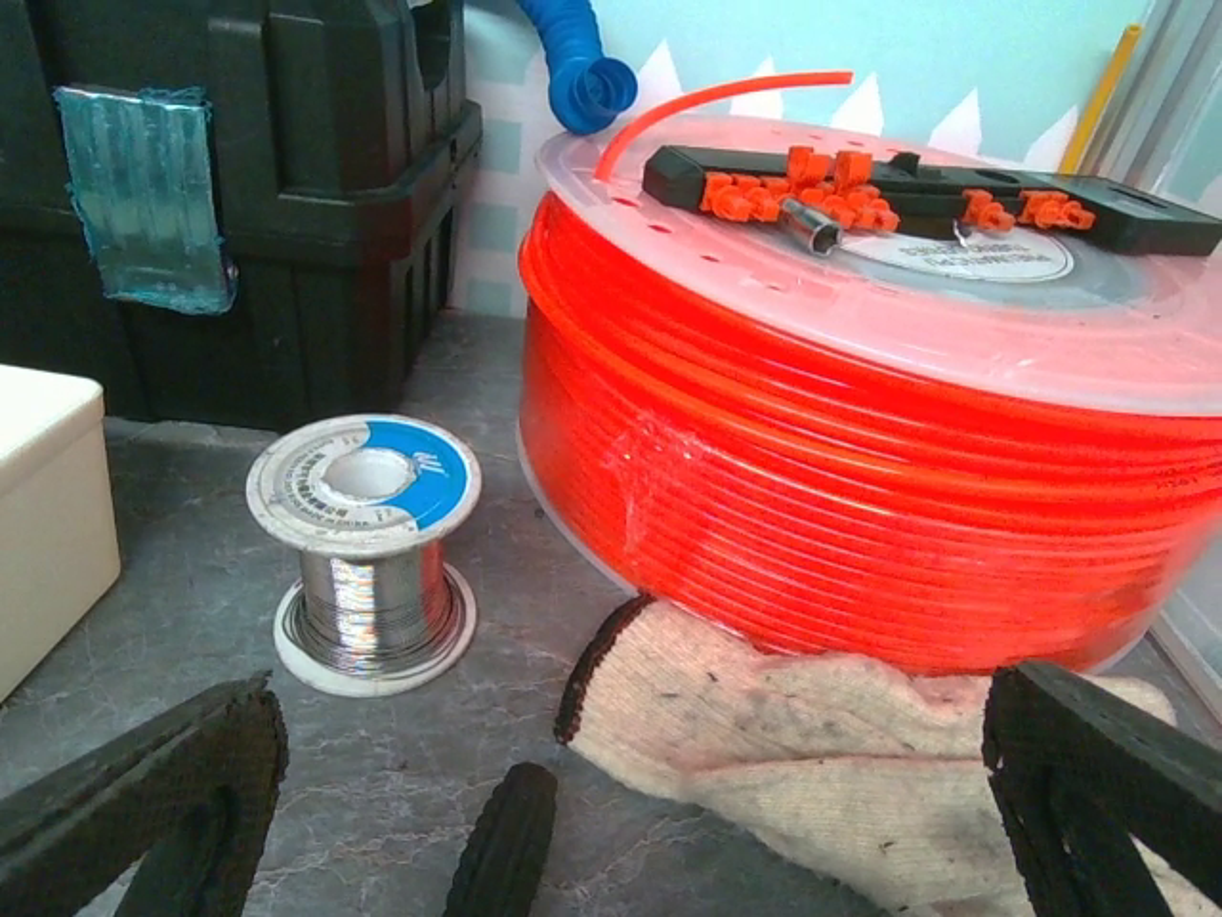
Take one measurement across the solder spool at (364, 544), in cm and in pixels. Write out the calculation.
Actual size ≈ 8.6 cm
Opposite edges: (364, 415), (364, 696)
Apparent size = 696 - 415 = 281 px
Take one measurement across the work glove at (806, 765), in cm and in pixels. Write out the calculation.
Actual size ≈ 6.1 cm
Opposite edges: (785, 859), (832, 656)
Apparent size = sqrt((832 - 785)^2 + (859 - 656)^2) = 208 px
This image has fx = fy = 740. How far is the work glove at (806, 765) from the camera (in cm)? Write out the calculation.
Depth = focal length * actual size / apparent size = 740 * 6.1 / 208 = 21.7 cm
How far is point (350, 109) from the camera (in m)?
0.245
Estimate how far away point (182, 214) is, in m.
0.251
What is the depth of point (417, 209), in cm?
28.4
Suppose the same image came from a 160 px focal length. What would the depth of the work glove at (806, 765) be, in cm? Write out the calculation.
Depth = focal length * actual size / apparent size = 160 * 6.1 / 208 = 4.7 cm
